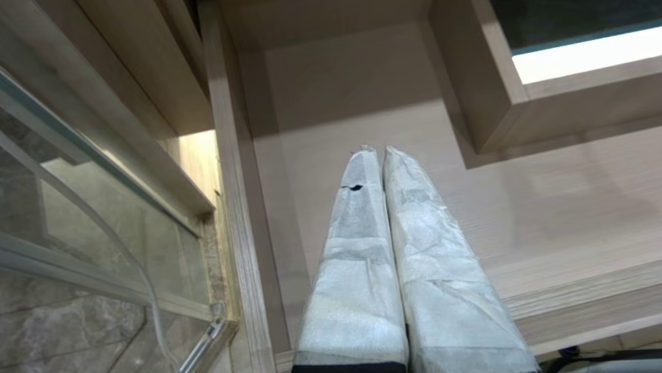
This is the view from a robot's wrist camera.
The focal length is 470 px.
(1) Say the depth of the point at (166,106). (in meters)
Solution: 0.532 m
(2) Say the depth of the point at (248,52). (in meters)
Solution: 0.574 m
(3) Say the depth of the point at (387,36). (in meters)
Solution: 0.577 m
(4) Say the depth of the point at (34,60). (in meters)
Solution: 0.343 m
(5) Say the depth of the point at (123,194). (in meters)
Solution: 0.478 m
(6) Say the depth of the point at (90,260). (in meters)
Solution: 0.366 m
